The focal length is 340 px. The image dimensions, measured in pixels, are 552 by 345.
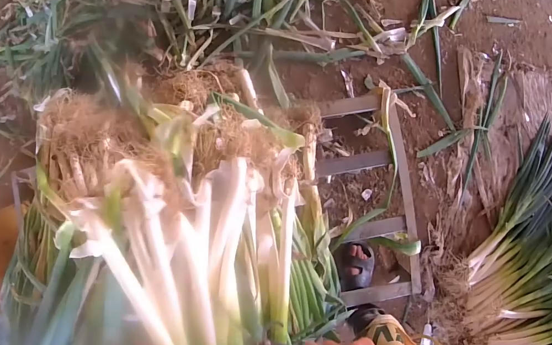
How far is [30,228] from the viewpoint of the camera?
0.595 metres

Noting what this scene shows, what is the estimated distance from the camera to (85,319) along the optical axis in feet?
1.650

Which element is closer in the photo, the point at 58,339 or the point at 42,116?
the point at 58,339

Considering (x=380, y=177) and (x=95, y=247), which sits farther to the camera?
(x=380, y=177)

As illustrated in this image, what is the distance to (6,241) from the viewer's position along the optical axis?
0.852 m

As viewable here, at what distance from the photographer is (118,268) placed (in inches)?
16.78

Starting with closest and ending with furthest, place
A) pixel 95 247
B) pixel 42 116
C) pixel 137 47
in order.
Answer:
pixel 95 247
pixel 42 116
pixel 137 47

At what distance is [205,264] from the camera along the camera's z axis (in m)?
0.506

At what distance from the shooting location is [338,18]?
113.3 cm

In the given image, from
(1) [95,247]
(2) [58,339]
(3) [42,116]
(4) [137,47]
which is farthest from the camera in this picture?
(4) [137,47]

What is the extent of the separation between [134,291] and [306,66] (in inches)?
36.86

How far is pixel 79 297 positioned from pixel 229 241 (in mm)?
296

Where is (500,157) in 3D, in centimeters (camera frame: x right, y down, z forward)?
(87.3, -7.1, 109.8)

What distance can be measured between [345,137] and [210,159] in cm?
68.9

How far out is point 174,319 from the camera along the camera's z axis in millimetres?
442

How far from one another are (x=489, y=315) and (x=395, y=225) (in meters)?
0.494

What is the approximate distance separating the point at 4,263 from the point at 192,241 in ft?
2.458

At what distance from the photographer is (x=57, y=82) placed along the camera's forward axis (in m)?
1.041

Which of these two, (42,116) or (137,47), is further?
(137,47)

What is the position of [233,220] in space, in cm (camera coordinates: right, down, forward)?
(-6.8, 7.7, 54.2)

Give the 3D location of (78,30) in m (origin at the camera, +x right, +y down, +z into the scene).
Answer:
(-0.667, -0.523, 0.981)

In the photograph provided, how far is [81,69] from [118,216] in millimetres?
862

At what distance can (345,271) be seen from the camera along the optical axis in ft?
3.526
